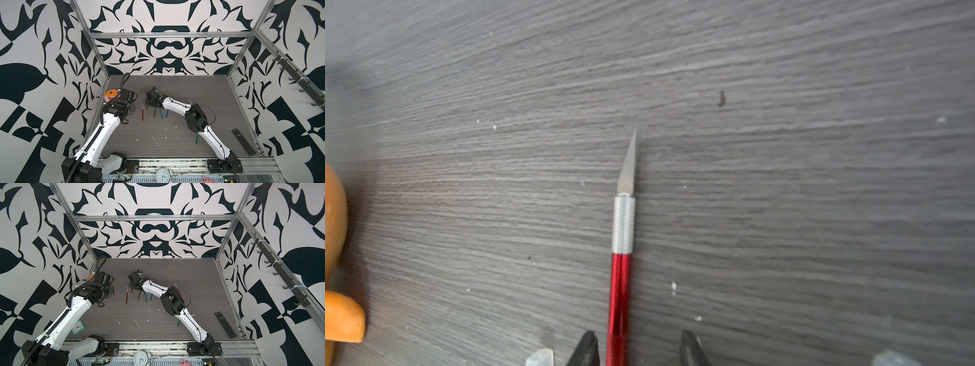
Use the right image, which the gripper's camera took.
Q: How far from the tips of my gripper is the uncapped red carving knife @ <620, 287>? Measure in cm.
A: 1.9 centimeters
